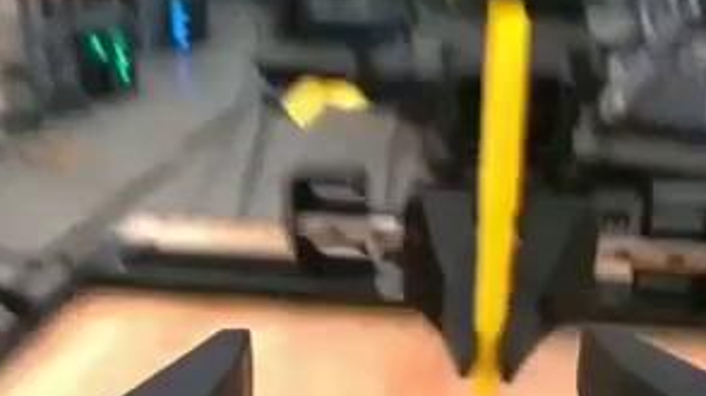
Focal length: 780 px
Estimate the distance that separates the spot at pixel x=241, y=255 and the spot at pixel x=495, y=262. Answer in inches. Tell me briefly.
About 21.6 in.
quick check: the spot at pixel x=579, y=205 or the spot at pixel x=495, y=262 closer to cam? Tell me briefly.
Going with the spot at pixel x=495, y=262.
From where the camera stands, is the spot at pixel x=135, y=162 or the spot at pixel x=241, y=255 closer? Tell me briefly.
It looks like the spot at pixel x=241, y=255 is nearer.
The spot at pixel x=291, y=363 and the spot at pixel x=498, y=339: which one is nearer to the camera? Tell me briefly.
The nearer one is the spot at pixel x=498, y=339.
